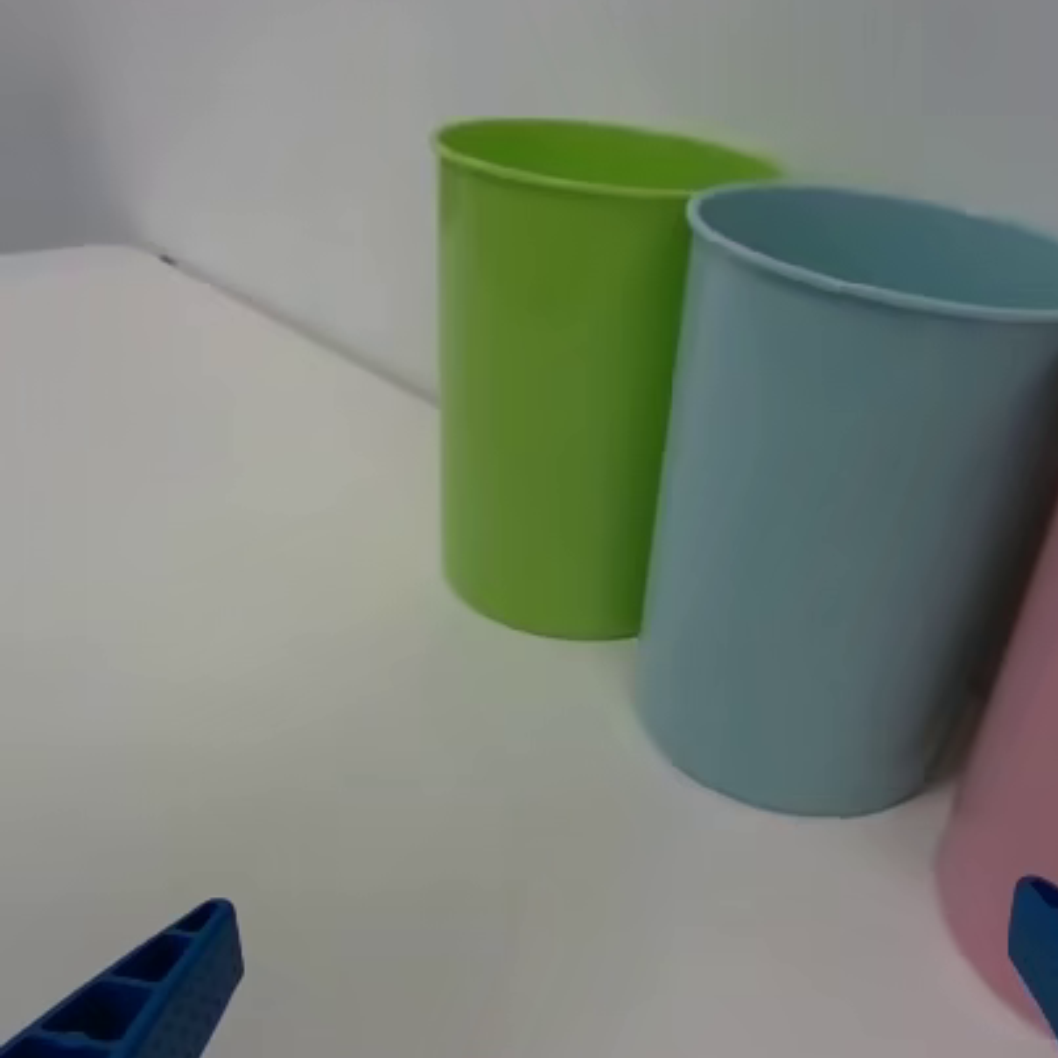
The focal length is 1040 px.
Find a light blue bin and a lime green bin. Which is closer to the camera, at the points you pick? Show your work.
Light blue bin: pixel (854, 515), depth ≈ 35.6 cm
Lime green bin: pixel (568, 368), depth ≈ 44.5 cm
Compare the depths: 35.6 < 44.5
Closer: light blue bin
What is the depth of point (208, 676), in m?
0.473
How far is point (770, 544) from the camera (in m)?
0.375
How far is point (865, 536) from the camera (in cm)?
36.0
